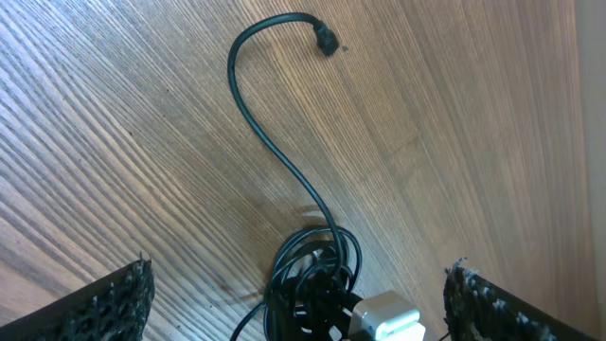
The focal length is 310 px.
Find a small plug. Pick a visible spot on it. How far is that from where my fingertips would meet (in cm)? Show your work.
Where the fingertips would meet: at (300, 280), depth ≈ 9.5 cm
Small plug: at (325, 34), depth ≈ 26.4 cm
Forward = object depth - fingertip depth = 26.4 - 9.5 = 16.9 cm
Right of the fingertips ≈ 1.9 cm
Down from the fingertips ≈ -15.1 cm
Straight-line distance = √(forward² + right² + down²) = √(16.9² + 1.9² + (-15.1)²) = 22.7 cm
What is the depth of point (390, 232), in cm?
36.7
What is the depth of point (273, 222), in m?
0.296
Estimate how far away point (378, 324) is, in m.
0.180
